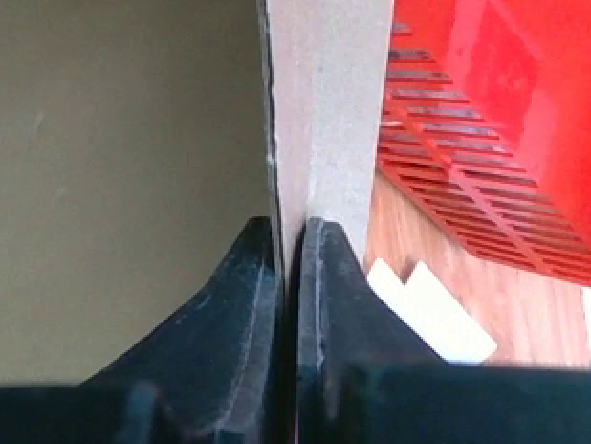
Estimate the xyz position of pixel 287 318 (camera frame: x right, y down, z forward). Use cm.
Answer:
(-0.1, 1.2, 11.1)

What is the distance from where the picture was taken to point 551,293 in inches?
26.12

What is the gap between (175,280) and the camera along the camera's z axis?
19.7cm

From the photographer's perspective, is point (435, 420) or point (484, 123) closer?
point (435, 420)

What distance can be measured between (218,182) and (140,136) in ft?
0.10

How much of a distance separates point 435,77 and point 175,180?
15.3 centimetres

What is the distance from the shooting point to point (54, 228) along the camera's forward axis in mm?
229

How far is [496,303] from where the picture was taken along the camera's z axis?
23.36 inches

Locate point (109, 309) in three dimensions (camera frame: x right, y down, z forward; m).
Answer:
(-0.047, 0.022, 0.212)

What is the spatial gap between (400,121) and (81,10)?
185mm

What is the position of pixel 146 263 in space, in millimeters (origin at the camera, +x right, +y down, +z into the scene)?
(-37, 10, 204)

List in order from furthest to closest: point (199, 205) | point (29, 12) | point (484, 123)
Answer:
point (484, 123) > point (29, 12) > point (199, 205)

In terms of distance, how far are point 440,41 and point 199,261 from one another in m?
0.14

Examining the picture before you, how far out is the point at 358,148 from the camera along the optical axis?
0.494 ft

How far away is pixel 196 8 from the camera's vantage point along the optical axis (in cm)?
19.4

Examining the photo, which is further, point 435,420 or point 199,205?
point 199,205

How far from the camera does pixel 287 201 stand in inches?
4.81

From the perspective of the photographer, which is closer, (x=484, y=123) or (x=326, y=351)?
(x=326, y=351)

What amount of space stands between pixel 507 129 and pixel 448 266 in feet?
0.71

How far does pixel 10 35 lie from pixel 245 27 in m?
0.10

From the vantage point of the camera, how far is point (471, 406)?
3.4 cm

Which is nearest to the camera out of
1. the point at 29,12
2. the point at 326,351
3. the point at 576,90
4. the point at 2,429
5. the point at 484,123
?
the point at 2,429

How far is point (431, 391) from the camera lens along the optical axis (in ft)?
0.11
